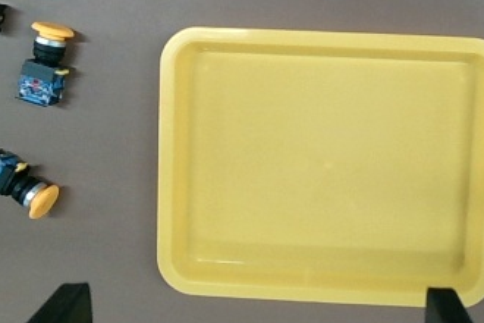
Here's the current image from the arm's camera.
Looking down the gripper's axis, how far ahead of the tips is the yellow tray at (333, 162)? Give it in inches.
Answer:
16.0
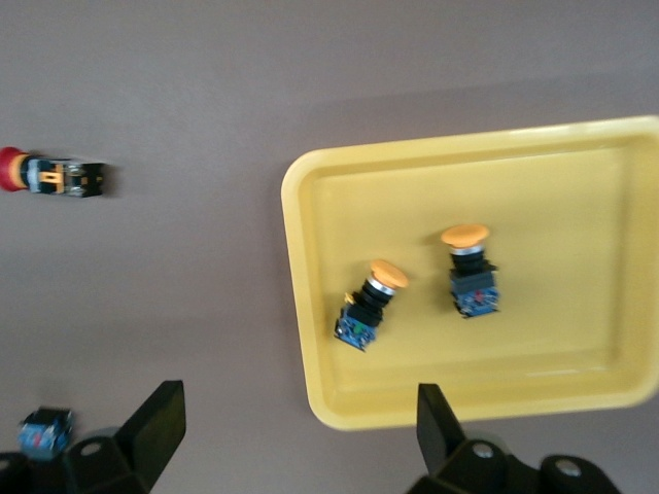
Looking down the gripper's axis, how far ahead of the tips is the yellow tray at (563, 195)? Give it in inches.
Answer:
8.0
